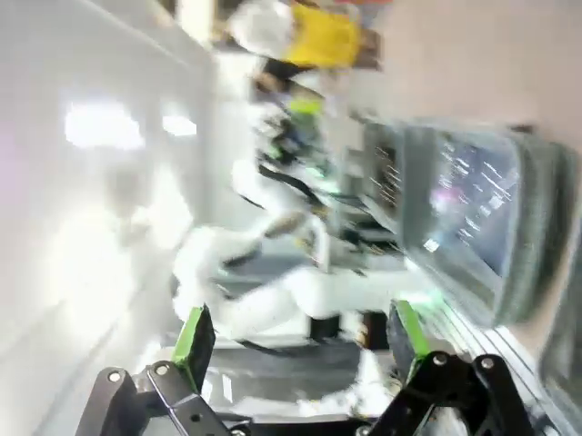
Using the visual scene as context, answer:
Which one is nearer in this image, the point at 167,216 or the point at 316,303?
the point at 316,303

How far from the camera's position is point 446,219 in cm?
52.7

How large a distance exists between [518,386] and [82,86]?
2812mm

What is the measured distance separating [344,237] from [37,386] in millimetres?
2272

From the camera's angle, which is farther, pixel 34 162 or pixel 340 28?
pixel 340 28

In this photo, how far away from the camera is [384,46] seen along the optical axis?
0.842 meters

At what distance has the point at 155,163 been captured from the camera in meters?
3.295

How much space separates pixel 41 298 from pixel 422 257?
2.042 metres

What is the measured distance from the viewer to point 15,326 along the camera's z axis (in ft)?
4.226

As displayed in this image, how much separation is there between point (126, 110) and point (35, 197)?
4.652 ft

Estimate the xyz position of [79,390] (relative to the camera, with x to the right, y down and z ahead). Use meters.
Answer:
(-1.469, 1.143, 1.735)

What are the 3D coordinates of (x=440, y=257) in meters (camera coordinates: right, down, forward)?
(0.247, 0.053, 0.503)

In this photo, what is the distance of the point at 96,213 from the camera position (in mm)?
2218

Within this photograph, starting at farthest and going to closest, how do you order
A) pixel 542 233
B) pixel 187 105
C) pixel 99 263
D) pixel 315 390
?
1. pixel 187 105
2. pixel 315 390
3. pixel 99 263
4. pixel 542 233

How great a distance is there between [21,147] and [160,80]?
7.515 feet

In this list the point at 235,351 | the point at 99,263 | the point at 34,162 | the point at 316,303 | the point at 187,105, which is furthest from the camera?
the point at 187,105

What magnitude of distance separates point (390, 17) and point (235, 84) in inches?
178.56

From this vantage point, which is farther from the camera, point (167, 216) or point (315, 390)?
point (167, 216)

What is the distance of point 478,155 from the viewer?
42.7 cm

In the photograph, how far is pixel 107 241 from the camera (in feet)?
7.725

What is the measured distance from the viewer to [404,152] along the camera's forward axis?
517 millimetres

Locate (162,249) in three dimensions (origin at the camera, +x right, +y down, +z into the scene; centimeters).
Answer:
(-142.6, 26.3, 343.5)

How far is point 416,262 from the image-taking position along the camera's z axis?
20.19 inches
